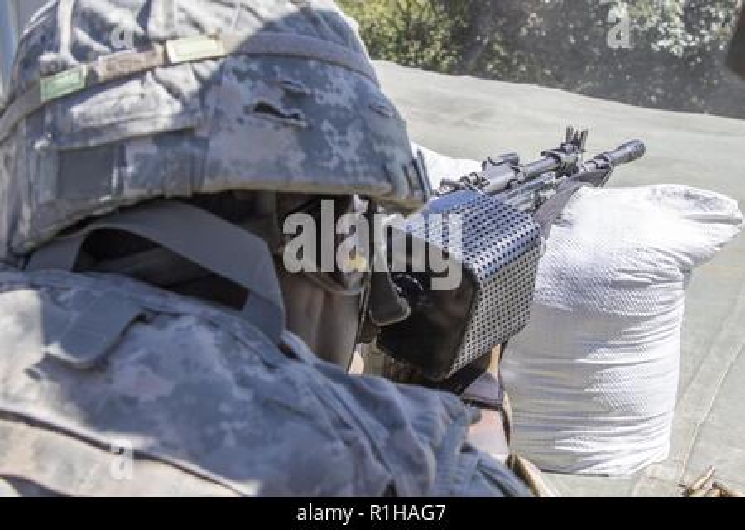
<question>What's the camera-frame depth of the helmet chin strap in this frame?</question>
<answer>1.30 meters.</answer>
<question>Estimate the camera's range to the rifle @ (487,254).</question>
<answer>1.84 meters.</answer>
